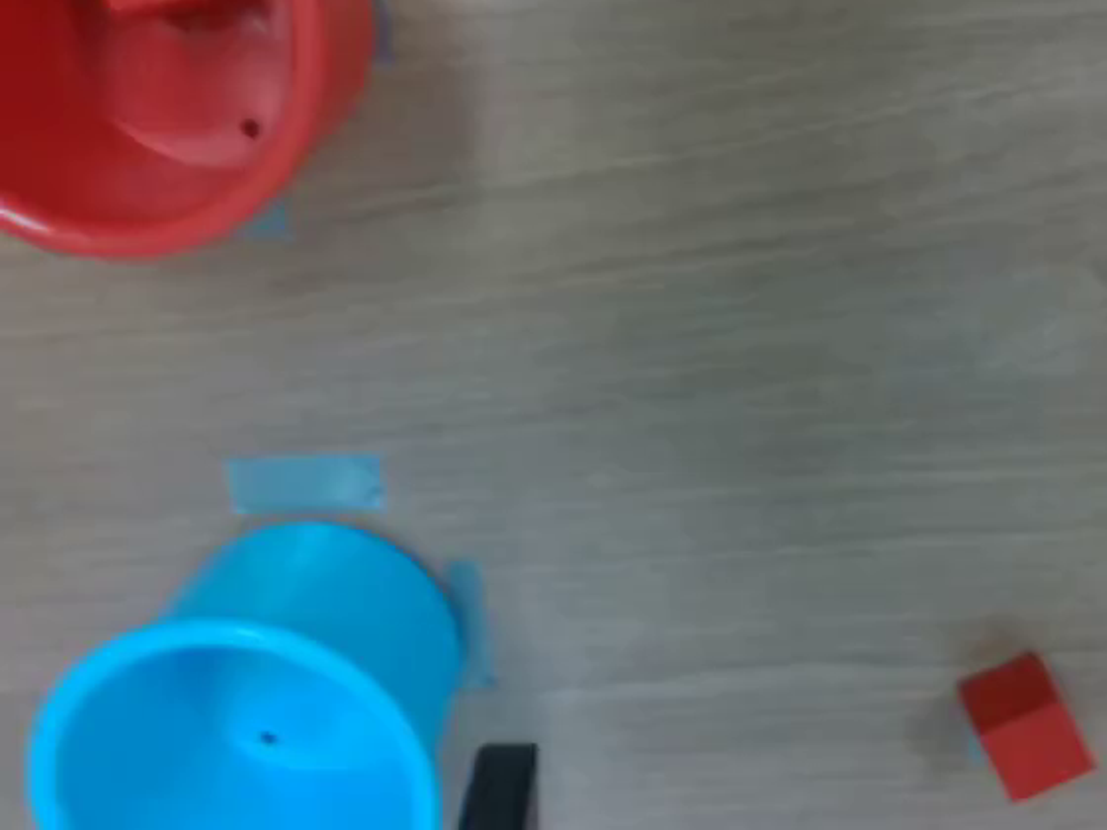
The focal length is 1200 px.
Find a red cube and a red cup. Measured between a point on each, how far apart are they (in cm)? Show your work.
Red cube: at (1034, 746), depth ~ 33.4 cm
Red cup: at (155, 119), depth ~ 31.1 cm
Offset in the image plane ~ 28.6 cm
Depth offset = 33.4 - 31.1 = 2.3 cm
Straight-line distance = sqrt(offset in the image plane**2 + depth offset**2) = sqrt(28.6**2 + 2.3**2) = 28.7 cm
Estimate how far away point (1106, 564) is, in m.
0.344
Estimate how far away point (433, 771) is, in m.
0.292
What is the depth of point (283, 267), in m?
0.328
